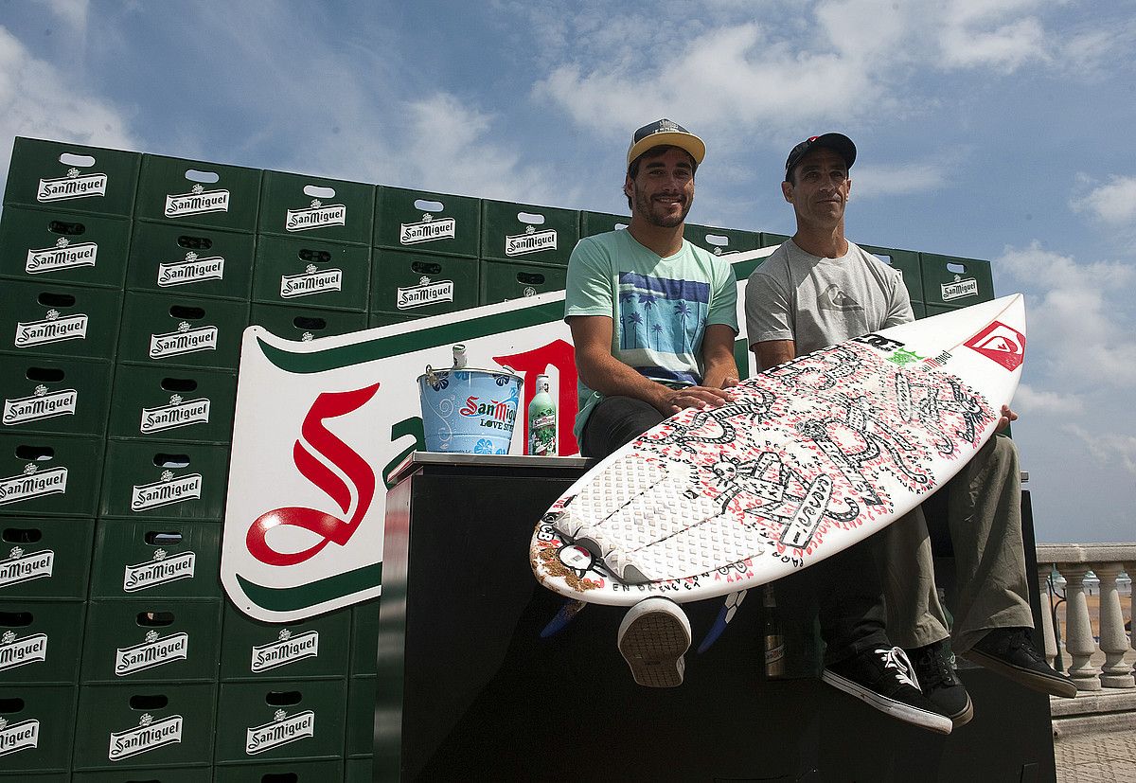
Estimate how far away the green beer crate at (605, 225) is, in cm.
384.6
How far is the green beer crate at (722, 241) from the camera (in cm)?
403.9
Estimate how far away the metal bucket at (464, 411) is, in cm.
198.2
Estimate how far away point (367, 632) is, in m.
3.205
